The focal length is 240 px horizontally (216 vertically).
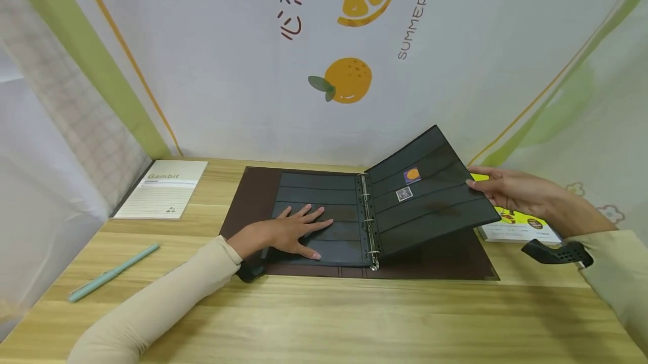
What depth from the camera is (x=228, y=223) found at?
515 millimetres

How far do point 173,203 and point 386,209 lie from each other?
47.9 cm

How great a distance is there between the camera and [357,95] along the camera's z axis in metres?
0.498

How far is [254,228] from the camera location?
399 millimetres

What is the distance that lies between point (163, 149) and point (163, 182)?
11.2cm

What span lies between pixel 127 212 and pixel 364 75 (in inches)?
23.26

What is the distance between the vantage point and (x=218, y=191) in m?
0.579

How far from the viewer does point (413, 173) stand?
52.4 cm

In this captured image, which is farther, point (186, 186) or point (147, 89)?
point (186, 186)

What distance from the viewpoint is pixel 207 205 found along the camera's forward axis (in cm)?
54.4

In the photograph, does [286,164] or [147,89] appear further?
[286,164]

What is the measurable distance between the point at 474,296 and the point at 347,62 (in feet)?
1.778

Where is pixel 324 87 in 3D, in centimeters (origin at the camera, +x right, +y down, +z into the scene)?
(0.0, -21.5, 48.1)

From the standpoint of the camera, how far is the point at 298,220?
49.2 centimetres

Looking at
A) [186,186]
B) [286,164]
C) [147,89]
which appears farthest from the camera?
[286,164]

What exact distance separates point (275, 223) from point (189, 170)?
0.346 meters

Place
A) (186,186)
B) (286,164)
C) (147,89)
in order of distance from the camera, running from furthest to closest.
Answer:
(286,164) > (186,186) > (147,89)

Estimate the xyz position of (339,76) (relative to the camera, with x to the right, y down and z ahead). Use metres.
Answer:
(0.028, -0.233, 0.465)

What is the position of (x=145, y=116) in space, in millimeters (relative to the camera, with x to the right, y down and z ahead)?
(-400, -163, 526)

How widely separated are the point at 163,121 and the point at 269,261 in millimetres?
451

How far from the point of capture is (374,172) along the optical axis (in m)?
0.611

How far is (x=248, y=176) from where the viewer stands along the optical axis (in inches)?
24.77
